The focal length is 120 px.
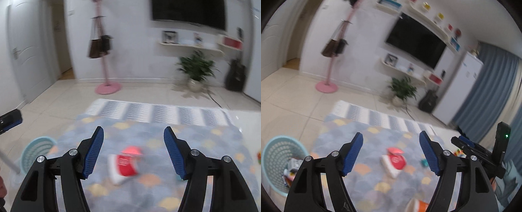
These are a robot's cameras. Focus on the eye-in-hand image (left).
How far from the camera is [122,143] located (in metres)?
0.394

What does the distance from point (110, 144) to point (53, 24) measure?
10.626 feet

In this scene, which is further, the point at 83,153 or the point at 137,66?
the point at 137,66

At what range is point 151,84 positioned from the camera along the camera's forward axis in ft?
5.493

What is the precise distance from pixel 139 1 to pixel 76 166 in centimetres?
172.4

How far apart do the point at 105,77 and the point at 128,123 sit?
1.231 metres

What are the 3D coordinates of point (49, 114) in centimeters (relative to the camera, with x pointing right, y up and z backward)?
(-103.2, -11.8, -125.1)

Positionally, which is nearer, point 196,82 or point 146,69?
point 196,82

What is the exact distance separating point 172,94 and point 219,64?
92.9 cm

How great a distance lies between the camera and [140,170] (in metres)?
0.307

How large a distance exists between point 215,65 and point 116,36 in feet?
4.913

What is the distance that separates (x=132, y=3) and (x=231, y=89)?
6.303 ft

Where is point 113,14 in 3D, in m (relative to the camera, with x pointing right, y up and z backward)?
(-0.253, 1.236, -1.241)

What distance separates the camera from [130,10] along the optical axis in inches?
46.10

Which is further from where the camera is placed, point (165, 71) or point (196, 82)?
point (165, 71)

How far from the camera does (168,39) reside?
4.295ft

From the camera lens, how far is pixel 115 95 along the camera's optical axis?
1.505 meters

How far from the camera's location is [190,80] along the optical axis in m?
1.372

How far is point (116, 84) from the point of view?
1708mm

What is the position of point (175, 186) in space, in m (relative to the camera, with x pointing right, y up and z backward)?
(0.117, -0.220, -0.248)

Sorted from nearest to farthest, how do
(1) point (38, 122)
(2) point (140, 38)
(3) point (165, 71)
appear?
(1) point (38, 122)
(2) point (140, 38)
(3) point (165, 71)

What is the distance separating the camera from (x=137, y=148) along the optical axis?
1.209 feet

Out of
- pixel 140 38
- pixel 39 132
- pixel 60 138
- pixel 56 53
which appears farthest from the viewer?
pixel 56 53
